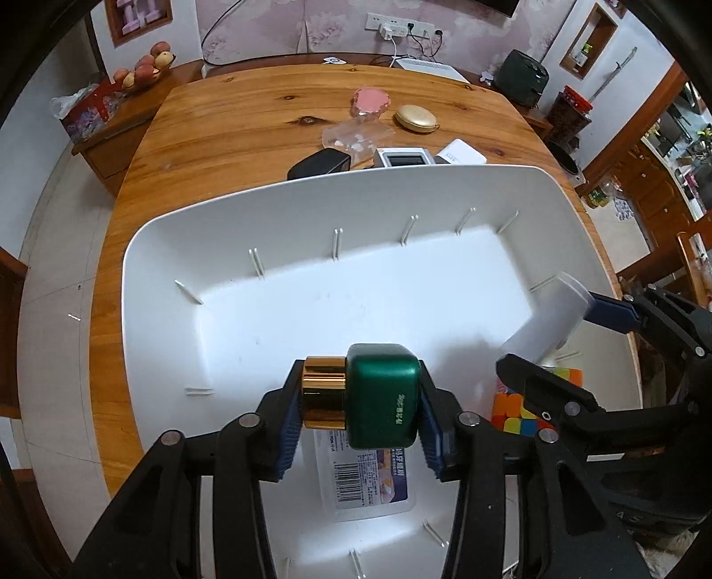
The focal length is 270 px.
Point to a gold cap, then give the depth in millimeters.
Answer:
(324, 393), 89 millimeters

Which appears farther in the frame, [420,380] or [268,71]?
[268,71]

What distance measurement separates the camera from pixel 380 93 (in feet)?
0.947

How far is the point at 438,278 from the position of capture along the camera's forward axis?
8.60 inches

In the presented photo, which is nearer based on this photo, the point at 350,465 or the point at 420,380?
the point at 420,380

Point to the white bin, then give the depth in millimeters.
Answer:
[311,205], 150 millimeters

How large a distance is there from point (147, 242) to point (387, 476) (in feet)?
0.615

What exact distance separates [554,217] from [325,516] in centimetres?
29.7

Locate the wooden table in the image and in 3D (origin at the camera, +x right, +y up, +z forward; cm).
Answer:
(248, 116), at (-13.3, 22.4, 26.3)

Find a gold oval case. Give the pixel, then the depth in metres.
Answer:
(416, 117), 0.276 metres

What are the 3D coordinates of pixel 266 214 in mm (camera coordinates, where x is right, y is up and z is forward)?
(-51, 47, 143)

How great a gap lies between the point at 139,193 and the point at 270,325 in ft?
0.718

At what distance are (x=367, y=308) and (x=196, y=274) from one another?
0.408ft

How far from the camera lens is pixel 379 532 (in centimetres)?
14.5

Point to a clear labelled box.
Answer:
(364,476)

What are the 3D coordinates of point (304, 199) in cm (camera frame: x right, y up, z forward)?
(-2.9, 5.5, 14.3)

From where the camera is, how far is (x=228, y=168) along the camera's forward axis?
231 mm

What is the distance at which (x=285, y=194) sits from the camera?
134 millimetres

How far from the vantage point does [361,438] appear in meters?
0.088

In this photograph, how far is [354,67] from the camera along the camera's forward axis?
0.340 m

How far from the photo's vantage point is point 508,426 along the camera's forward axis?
0.539 ft

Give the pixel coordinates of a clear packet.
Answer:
(356, 138)

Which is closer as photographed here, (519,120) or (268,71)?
(268,71)
